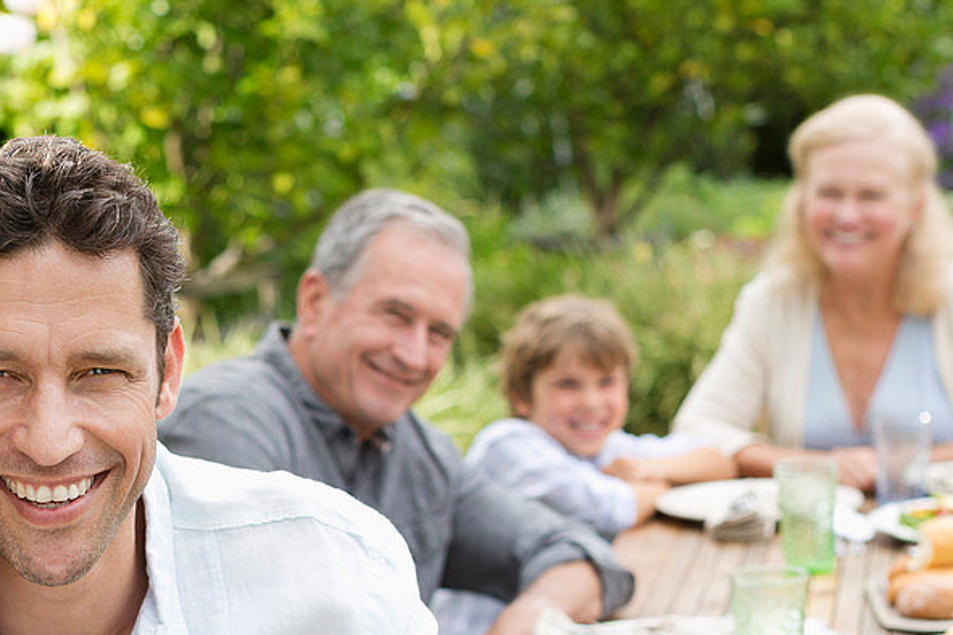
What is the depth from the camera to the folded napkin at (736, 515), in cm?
409.0
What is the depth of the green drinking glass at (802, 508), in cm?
356.6
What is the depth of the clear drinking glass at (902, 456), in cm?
409.4
